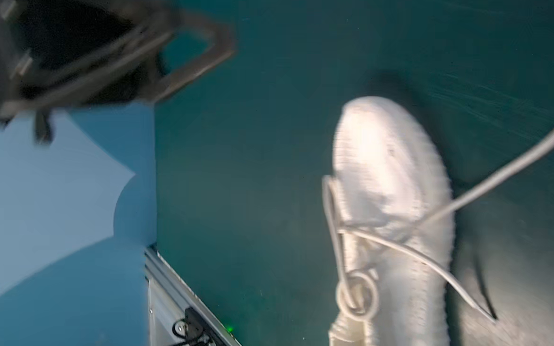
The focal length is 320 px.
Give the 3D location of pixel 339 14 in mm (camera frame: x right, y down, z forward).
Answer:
(59, -133, 290)

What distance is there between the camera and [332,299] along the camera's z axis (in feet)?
1.070

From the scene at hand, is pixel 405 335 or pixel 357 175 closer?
pixel 405 335

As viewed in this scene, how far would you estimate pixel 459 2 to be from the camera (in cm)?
20.9

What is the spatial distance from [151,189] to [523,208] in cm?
68.9

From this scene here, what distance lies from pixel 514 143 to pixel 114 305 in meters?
0.814

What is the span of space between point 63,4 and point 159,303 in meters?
0.684

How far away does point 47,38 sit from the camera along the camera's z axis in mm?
156

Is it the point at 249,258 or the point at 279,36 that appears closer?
the point at 279,36

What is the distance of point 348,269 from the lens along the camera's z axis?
235 millimetres

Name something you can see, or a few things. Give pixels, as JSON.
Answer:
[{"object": "laces", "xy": [358, 295]}]

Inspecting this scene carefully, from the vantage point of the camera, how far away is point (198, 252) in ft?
1.846

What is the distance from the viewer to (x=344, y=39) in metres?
0.289

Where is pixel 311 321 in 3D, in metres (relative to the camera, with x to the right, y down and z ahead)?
(0.041, 0.160, 0.356)

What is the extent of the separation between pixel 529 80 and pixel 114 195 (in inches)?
27.84

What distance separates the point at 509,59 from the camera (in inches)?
7.35

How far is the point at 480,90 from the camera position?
202mm

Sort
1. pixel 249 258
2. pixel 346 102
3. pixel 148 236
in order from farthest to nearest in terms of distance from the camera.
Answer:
pixel 148 236
pixel 249 258
pixel 346 102
